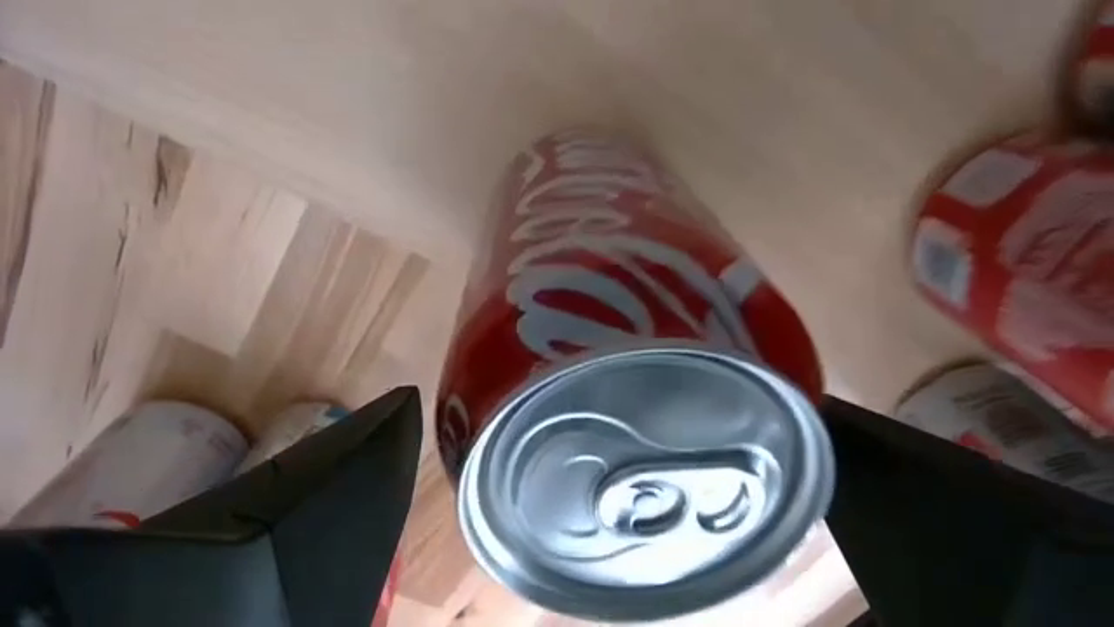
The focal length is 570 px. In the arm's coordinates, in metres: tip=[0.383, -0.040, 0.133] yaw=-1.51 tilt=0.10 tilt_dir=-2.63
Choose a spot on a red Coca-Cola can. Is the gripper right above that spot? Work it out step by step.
Red Coca-Cola can: pixel (636, 377)
Where the gripper would land: (622, 409)
Error right in the image ≈ -0.002 m
Error up in the image ≈ 0.023 m
Image right, in the arm's axes = (cos(yaw), sin(yaw)) = (cos(-1.51), sin(-1.51)) = (0.061, -0.998)
Image up, in the arm's axes = (-sin(yaw), cos(yaw)) = (0.998, 0.061)
Move = error right · image right + error up · image up = -0.002 · (0.061, -0.998) + 0.023 · (0.998, 0.061) = (0.023, 0.003) m
Goal = tip + move = (0.383, -0.040) + (0.023, 0.003) = (0.406, -0.037) m
Distance to move = √(0.023² + 0.003²) = 0.023 m
Lined up (within 0.02 m)? 0.023 ≥ 0.02, so no
